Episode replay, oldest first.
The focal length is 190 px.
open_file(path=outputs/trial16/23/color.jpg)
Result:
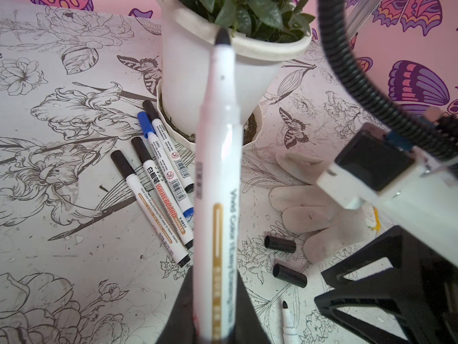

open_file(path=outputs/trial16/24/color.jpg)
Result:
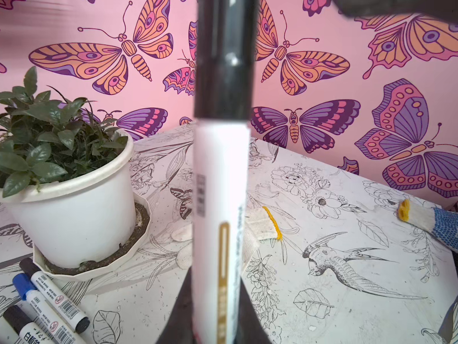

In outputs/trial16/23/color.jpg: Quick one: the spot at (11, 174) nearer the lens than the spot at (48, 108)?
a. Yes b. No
a.

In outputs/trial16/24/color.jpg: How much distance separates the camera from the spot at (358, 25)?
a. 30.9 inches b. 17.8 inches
b.

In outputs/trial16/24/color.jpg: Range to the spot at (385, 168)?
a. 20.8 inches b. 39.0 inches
a.

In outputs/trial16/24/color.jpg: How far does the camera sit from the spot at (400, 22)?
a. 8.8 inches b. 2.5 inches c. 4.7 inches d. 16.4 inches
d.

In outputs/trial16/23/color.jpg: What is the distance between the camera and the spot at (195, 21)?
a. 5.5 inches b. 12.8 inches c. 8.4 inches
a.

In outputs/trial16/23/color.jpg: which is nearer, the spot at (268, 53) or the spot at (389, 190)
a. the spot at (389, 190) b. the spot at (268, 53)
a.

